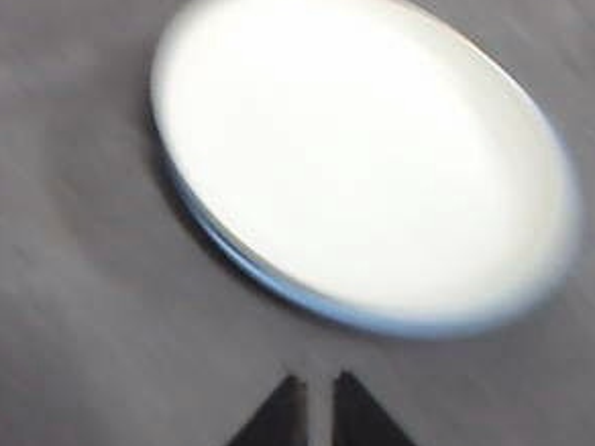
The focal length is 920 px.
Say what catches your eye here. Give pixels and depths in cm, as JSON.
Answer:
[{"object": "white plate", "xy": [359, 149], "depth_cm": 47.4}]

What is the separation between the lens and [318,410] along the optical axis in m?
0.387

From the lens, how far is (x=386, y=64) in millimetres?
515

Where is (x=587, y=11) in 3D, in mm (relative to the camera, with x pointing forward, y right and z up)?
(590, 188, 137)

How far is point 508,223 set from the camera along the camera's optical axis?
0.459 meters

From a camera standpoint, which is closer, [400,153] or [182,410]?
[182,410]

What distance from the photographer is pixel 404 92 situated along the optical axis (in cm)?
50.4

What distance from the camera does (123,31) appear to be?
49.8cm

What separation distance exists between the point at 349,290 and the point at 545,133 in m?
0.153

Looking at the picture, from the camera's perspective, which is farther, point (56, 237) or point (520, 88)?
point (520, 88)

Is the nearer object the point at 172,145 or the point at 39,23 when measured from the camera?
the point at 172,145

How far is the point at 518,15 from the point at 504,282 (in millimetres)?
215

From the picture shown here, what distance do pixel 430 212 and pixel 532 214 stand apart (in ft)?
0.169

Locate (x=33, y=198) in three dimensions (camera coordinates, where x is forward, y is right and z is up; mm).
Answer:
(422, -119, 11)

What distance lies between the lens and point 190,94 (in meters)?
0.465

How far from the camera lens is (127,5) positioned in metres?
0.512

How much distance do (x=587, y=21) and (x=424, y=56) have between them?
0.137 metres

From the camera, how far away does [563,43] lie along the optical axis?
56.4 centimetres
